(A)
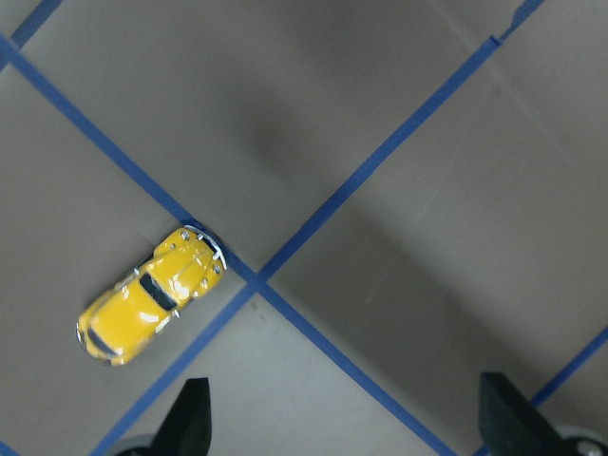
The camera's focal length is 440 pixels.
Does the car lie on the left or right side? Left.
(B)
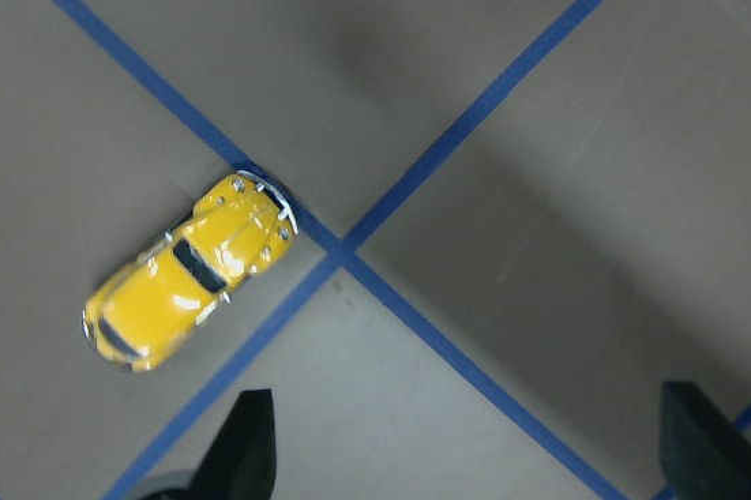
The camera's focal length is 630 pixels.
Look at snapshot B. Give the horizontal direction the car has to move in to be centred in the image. Right.
